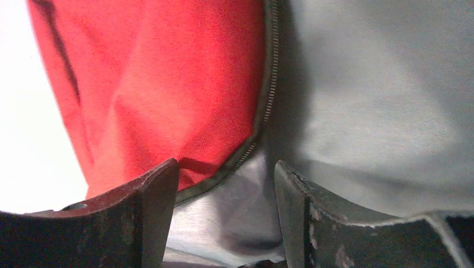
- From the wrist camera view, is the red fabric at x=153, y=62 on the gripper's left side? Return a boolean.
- true
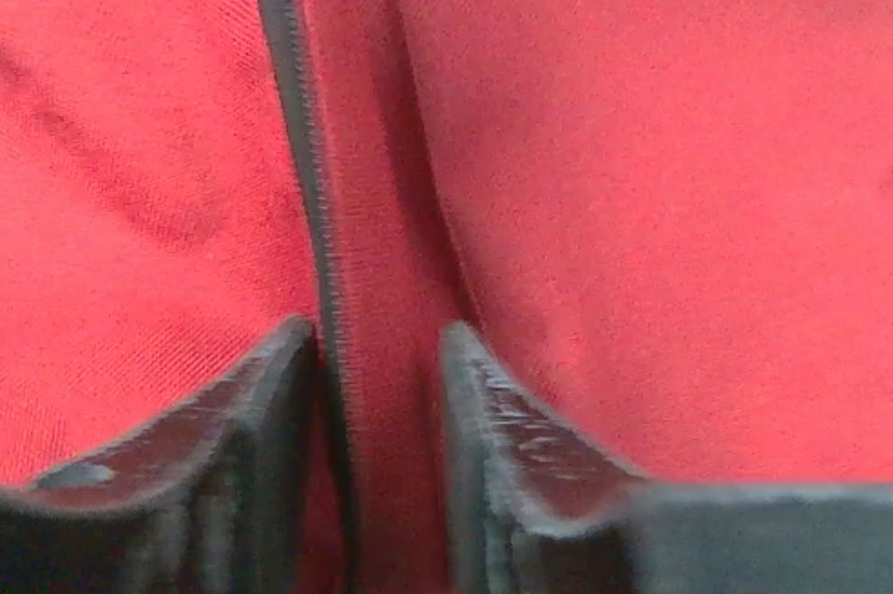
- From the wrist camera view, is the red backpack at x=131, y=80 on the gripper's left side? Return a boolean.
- true
